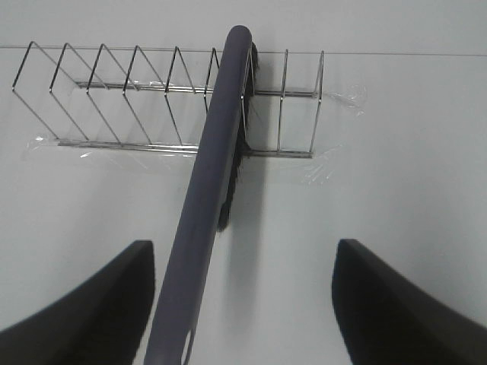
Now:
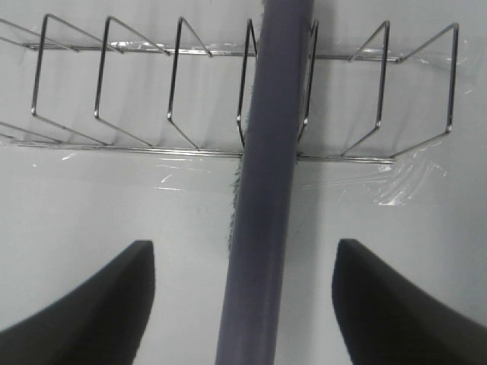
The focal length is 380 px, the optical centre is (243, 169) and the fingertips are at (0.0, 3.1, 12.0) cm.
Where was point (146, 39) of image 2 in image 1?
[156, 74]
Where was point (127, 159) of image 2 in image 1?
[135, 155]
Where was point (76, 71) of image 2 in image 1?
[105, 101]
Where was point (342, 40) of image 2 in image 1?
[278, 84]
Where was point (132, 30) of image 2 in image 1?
[148, 63]
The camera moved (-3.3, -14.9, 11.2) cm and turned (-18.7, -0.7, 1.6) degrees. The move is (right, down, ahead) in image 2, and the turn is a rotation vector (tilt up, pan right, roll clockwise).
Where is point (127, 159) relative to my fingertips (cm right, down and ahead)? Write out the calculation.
In image 1: (135, 155)
Lens distortion: small
Without the rotation = (135, 155) rotated by (18.7, 0.7, -1.6) degrees = (131, 28)
Disparity in y = 28 - 159 = -131 px
Pixels from centre = 28 - 169 = -141 px
Depth = (focal length * move down - pixels from centre * move ahead) / disparity = (380 * (-14.9) - (-141) * 11.2) / (-131) = (-5662 - (-1579.2)) / (-131) = -4082.8 / (-131) = 31.2 cm
Right of the camera = (x - centre x) * depth / focal length = (127 - 243) * 31.2 / 380 = -9.5 cm
Down from the camera = (y - centre y) * depth / focal length = (159 - 169) * 31.2 / 380 = -0.8 cm
Offset = (right, down, depth) - fingertips = (-9.5, -0.8, 31.2) - (0.0, 3.1, 12.0) = (-9.5, -3.9, 19.2) cm
Between the fingers? no
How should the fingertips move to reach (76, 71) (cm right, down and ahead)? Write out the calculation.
In image 1: (105, 101)
Lens distortion: small
Without the rotation = (105, 101) rotated by (18.7, 0.7, -1.6) degrees = (90, -35)
Disparity in y = -35 - 71 = -106 px
Pixels from centre = -35 - 169 = -204 px
Depth = (focal length * move down - pixels from centre * move ahead) / disparity = (380 * (-14.9) - (-204) * 11.2) / (-106) = (-5662 - (-2284.8)) / (-106) = -3377.2 / (-106) = 31.9 cm
Right of the camera: about -13.9 cm
Down from the camera: about -8.1 cm
Offset = (right, down, depth) - fingertips = (-13.9, -8.1, 31.9) - (0.0, 3.1, 12.0) = (-13.9, -11.2, 19.9) cm
Between the fingers? no
